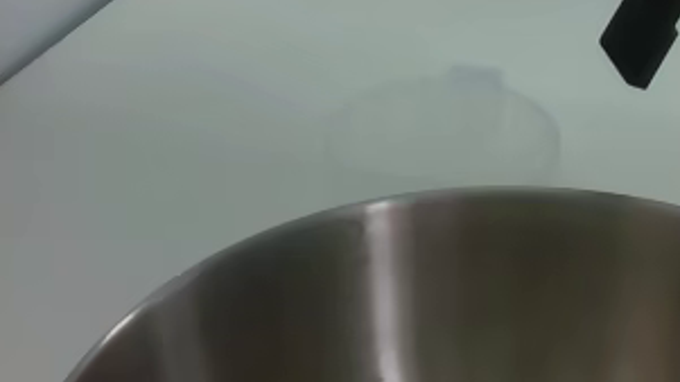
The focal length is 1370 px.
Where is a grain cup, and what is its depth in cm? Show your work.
Position in the image: (443, 132)
Opposite edges: (332, 132), (555, 121)
Span in pixels = √((555 − 332)² + (132 − 121)²) = 223 px
Real span ≈ 9.2 cm
Depth = focal length × real span ÷ span in pixels = 1370 × 9.2 ÷ 223 = 56.5 cm
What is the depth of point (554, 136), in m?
0.558
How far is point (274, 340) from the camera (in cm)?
35.9
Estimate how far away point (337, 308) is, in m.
0.369
